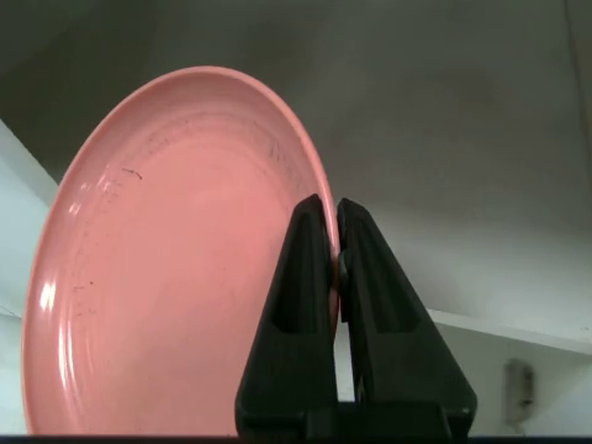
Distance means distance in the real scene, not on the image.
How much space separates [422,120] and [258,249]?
271 mm

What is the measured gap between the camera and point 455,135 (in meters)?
0.34

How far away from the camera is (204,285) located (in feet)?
0.51

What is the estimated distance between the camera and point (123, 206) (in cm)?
17.8

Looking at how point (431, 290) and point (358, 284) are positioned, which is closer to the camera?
point (358, 284)

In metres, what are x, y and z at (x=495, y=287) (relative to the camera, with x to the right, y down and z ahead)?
(0.125, 0.042, 0.250)

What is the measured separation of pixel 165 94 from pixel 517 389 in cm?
38.6

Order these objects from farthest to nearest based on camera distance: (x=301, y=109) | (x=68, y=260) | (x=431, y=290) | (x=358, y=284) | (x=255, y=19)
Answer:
1. (x=255, y=19)
2. (x=301, y=109)
3. (x=431, y=290)
4. (x=68, y=260)
5. (x=358, y=284)

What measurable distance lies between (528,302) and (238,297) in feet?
0.62

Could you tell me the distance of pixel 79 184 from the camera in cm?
18.1

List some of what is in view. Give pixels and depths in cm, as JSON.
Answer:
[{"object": "pink plate", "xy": [170, 271], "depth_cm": 16.3}]

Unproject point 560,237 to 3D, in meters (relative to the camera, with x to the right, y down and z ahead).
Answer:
(0.176, 0.010, 0.263)

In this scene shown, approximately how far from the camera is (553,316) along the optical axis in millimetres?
232

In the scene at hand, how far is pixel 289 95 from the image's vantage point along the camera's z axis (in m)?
0.42

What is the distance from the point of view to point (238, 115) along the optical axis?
0.482 feet

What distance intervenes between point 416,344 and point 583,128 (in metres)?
0.34

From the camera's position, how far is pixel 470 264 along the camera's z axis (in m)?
0.26
